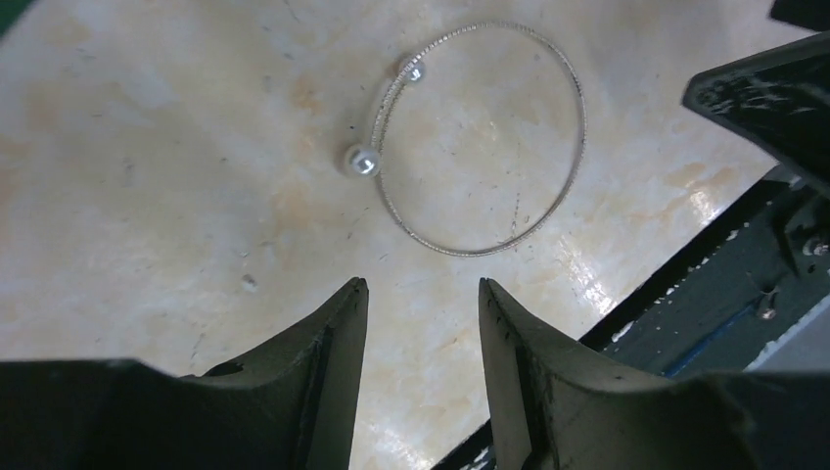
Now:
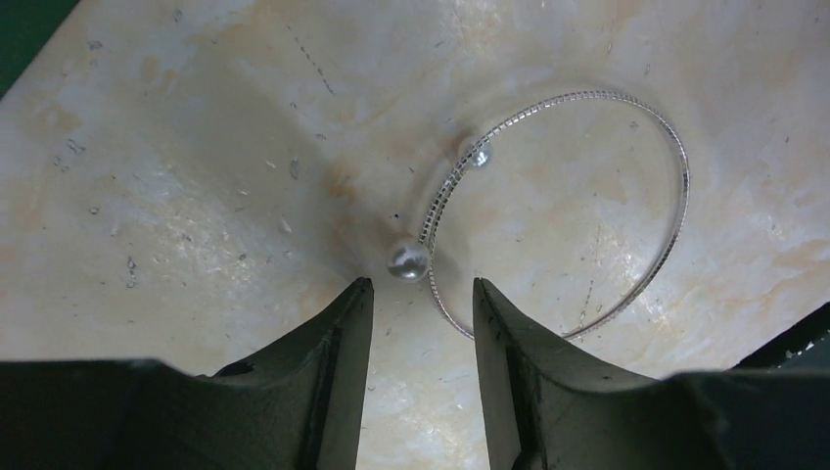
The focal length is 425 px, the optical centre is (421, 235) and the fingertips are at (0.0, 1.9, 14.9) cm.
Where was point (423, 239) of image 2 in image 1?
[373, 144]
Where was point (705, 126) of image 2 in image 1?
[593, 60]
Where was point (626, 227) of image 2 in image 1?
[541, 146]
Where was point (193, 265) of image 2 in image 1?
[180, 168]
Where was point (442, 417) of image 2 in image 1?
[401, 323]
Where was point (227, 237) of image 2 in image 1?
[210, 142]
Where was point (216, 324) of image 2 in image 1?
[200, 224]
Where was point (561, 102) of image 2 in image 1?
[476, 28]
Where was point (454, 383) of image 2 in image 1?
[409, 288]
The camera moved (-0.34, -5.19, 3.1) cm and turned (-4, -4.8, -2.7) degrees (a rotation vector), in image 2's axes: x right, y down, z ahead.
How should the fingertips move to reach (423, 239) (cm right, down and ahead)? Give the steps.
Match in image 1: (373, 144)
Lens distortion: small
Corrected for the turn = (373, 144) rotated by (4, 4.8, 2.7) degrees = (413, 112)
Disparity in y = 112 - 239 = -127 px
Pixels from centre = 112 - 235 = -123 px
Depth = (focal length * move down - pixels from centre * move ahead) / disparity = (425 * (-5.19) - (-123) * 3.1) / (-127) = (-2205.75 - (-381.3)) / (-127) = -1824.45 / (-127) = 14.4 cm
Right of the camera = (x - centre x) * depth / focal length = (423 - 421) * 14.4 / 425 = 0.1 cm
Down from the camera = (y - centre y) * depth / focal length = (239 - 235) * 14.4 / 425 = 0.1 cm
From the fingertips = (right, down, depth) - fingertips = (0.1, 0.1, 14.4) - (0.0, 1.9, 14.9) = (0.1, -1.8, -0.5) cm
Is that point where the fingertips would close? maybe
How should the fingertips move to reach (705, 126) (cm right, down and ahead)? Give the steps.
Match in image 1: (593, 60)
Lens distortion: small
Corrected for the turn = (593, 60) rotated by (4, 4.8, 2.7) degrees = (652, 26)
Disparity in y = 26 - 126 = -100 px
Pixels from centre = 26 - 235 = -209 px
Depth = (focal length * move down - pixels from centre * move ahead) / disparity = (425 * (-5.19) - (-209) * 3.1) / (-100) = (-2205.75 - (-647.9)) / (-100) = -1557.85 / (-100) = 15.6 cm
Right of the camera ≈ 10.6 cm
Down from the camera ≈ -4.0 cm
From the fingertips = (right, down, depth) - fingertips = (10.6, -4.0, 15.6) - (0.0, 1.9, 14.9) = (10.6, -5.9, 0.7) cm
Is that point where the fingertips would close? no
